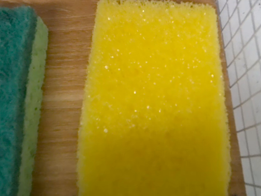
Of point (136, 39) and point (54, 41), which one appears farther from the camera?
point (54, 41)

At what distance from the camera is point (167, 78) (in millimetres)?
102

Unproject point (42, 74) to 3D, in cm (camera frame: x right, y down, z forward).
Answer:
(-4.8, -1.3, 12.3)

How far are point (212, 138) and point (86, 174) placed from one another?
2.23 inches

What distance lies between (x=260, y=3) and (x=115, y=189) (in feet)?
0.334

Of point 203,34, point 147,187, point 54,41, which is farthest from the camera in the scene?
point 54,41

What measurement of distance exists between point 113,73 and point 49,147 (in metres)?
0.050

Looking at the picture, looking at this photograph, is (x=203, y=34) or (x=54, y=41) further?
(x=54, y=41)

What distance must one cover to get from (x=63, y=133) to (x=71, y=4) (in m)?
0.077

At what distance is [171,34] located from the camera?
10.9 cm

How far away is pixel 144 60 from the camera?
10.4 centimetres

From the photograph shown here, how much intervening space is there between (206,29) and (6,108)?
4.11 inches

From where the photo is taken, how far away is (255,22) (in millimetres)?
97

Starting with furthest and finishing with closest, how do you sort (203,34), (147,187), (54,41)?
(54,41)
(203,34)
(147,187)

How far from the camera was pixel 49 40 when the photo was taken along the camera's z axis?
134mm

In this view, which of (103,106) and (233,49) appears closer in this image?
(103,106)

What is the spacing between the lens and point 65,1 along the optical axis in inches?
5.55

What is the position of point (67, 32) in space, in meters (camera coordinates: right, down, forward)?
(-0.038, -0.038, 0.135)

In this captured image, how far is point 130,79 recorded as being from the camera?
0.334ft

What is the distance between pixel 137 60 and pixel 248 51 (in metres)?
0.058

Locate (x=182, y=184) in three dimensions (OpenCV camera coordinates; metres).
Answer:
(0.022, 0.034, 0.089)

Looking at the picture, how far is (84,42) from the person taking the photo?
5.20 inches

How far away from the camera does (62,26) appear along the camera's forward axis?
0.136m
